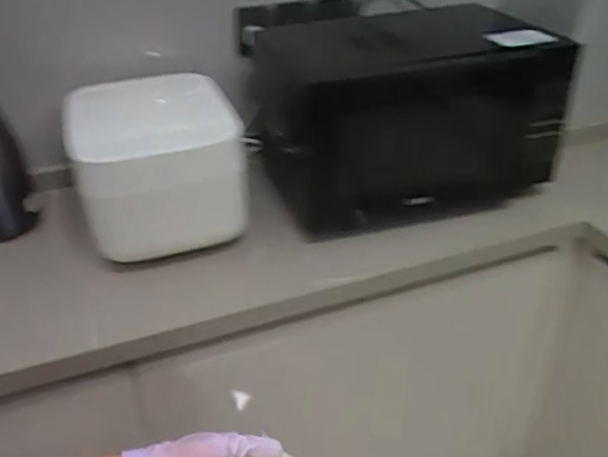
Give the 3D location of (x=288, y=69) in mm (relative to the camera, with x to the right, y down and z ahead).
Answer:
(-28, -296, 1109)

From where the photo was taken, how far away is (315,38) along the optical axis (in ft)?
3.370

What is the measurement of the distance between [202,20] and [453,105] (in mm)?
564

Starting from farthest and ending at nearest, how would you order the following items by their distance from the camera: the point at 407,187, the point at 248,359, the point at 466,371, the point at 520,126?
the point at 248,359 → the point at 466,371 → the point at 407,187 → the point at 520,126

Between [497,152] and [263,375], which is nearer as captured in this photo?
[497,152]

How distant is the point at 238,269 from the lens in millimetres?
1049

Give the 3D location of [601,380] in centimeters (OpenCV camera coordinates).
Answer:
(56.6, 29.0, 113.5)

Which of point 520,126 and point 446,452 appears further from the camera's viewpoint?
point 446,452

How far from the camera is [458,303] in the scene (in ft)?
3.959

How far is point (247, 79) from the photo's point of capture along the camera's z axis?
1.221m

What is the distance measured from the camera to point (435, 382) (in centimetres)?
135.8

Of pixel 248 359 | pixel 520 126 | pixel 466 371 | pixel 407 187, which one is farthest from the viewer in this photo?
pixel 248 359

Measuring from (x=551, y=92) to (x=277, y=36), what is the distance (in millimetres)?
482

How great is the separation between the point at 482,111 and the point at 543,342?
495mm

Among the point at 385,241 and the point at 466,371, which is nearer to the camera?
the point at 385,241

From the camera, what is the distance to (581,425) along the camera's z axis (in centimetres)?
120.6

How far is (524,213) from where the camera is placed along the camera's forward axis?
1.026 metres

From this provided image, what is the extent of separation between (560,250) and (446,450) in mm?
632

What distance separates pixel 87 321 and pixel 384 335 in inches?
25.33

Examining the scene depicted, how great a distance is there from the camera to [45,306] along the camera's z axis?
100.1 centimetres

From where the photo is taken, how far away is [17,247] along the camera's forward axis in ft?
3.284

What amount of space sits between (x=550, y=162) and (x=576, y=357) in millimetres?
404

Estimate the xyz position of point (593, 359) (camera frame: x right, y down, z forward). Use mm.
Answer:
(548, 248, 1126)
